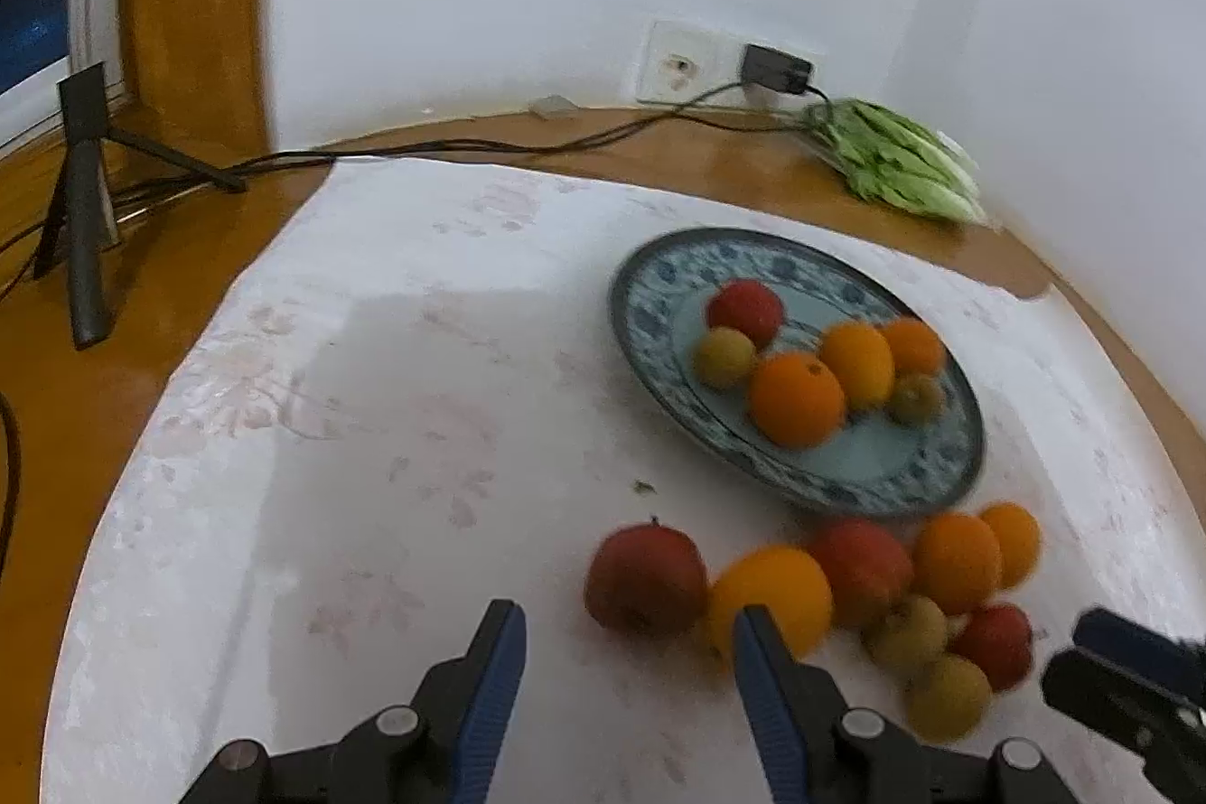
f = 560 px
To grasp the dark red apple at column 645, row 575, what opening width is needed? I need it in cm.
3.0 cm.
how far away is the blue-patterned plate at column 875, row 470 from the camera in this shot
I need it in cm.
20.0 cm.
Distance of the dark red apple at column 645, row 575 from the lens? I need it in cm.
13.1 cm.
